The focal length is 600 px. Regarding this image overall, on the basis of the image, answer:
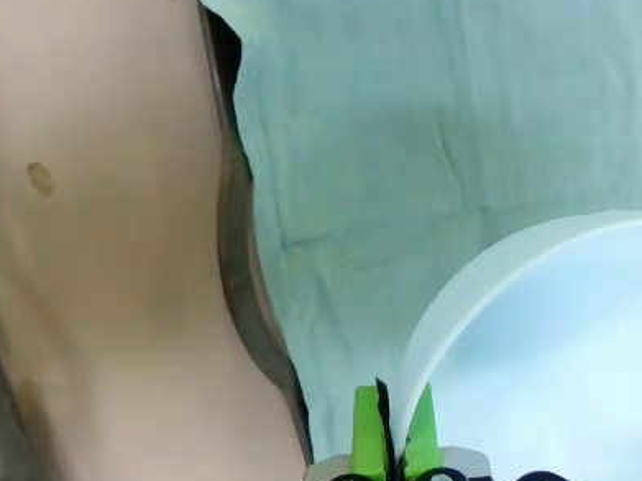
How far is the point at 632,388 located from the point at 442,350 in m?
0.09

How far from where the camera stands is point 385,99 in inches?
8.51

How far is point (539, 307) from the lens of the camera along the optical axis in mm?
168

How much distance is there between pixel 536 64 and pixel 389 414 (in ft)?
0.49

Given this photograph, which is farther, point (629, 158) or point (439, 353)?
point (629, 158)

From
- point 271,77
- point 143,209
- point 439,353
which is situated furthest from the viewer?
point 143,209

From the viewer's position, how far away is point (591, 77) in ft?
0.74

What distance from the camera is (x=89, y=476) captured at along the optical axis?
28.1 cm

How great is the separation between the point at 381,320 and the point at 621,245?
0.11m

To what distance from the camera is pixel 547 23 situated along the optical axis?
21.2 cm

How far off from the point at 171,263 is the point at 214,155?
0.05 metres

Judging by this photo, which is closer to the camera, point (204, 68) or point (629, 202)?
point (204, 68)

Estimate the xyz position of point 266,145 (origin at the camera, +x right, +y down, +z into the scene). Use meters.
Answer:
(-0.020, -0.035, 0.215)

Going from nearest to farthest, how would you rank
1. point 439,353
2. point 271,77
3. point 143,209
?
point 439,353, point 271,77, point 143,209

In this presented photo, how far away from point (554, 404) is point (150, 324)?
6.55 inches

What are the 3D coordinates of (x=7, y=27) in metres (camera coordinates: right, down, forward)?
(-0.123, -0.080, 0.198)

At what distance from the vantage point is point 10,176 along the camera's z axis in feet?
0.72

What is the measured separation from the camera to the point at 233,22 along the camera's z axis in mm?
194

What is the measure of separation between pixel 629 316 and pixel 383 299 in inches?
4.00

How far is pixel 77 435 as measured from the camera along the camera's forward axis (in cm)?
27.0

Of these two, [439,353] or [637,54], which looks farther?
[637,54]

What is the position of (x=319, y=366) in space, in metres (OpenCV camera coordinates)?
(-0.001, 0.054, 0.252)

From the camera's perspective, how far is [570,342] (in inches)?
6.80
